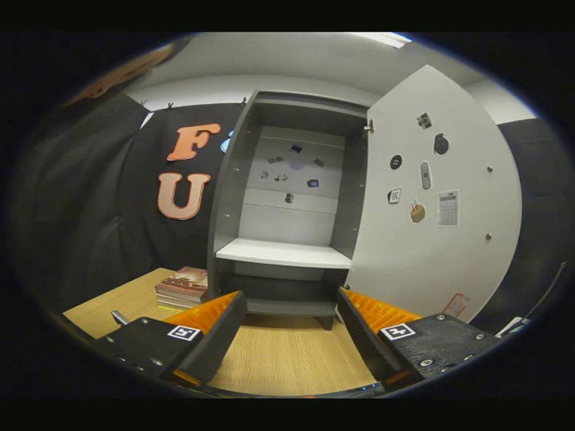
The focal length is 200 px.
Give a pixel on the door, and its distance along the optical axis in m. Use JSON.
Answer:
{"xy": [439, 251], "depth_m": 0.195}

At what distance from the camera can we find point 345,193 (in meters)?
0.687

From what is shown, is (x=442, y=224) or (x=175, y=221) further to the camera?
(x=175, y=221)

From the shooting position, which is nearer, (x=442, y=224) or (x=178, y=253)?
(x=442, y=224)

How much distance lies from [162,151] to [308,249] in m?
0.961

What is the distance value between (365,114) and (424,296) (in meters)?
0.622

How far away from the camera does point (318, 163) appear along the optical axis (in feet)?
2.555

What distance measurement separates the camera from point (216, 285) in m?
0.478

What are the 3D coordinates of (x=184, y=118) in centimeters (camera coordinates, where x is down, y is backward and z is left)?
(-67.2, -89.1, 62.3)

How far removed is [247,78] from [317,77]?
0.694 metres

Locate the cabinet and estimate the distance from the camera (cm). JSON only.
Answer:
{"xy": [284, 254], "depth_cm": 56.9}

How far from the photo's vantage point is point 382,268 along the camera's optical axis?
338mm

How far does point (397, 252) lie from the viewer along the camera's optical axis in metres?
0.300

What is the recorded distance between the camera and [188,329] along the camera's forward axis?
70 millimetres

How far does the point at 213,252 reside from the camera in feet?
1.432

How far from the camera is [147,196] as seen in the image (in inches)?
31.37

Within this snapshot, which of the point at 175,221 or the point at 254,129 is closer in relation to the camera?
the point at 254,129

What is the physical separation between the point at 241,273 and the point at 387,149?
0.747 meters

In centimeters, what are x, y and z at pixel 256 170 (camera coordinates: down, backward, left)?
(-21.0, -75.6, 12.7)
